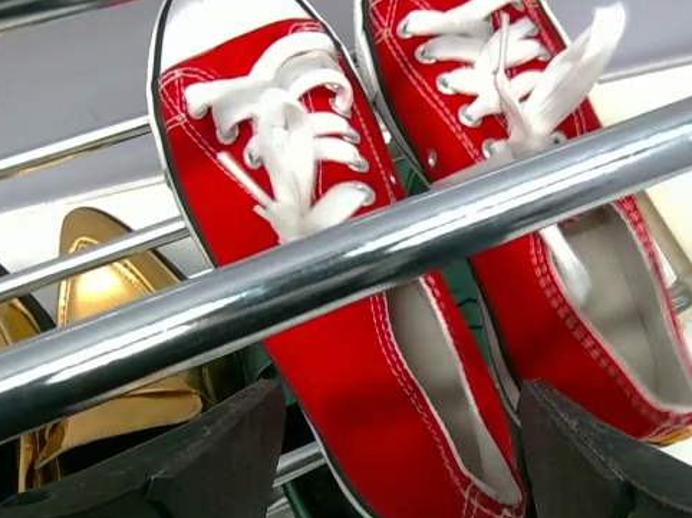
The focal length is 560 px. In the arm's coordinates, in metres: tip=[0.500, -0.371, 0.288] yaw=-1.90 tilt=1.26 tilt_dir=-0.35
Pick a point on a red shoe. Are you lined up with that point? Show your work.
Red shoe: pixel (478, 79)
Going straight down, the gripper lands at: (397, 408)
Offset right in the picture ≈ 0.029 m
Offset up in the picture ≈ 0.125 m
Picture right, in the arm's axes = (cos(yaw), sin(yaw)) = (cos(-1.90), sin(-1.90)) = (-0.323, -0.946)
Picture up, in the arm's axes = (-sin(yaw), cos(yaw)) = (0.946, -0.323)
Move = offset right × picture right + offset up × picture up = 0.029 × (-0.323, -0.946) + 0.125 × (0.946, -0.323) = (0.109, -0.068) m
Target = tip + move = (0.500, -0.371) + (0.109, -0.068) = (0.609, -0.439) m
Distance to move = √(0.109² + (-0.068)²) = 0.128 m
Lined up (within 0.02 m)? 0.128 ≥ 0.02, so no
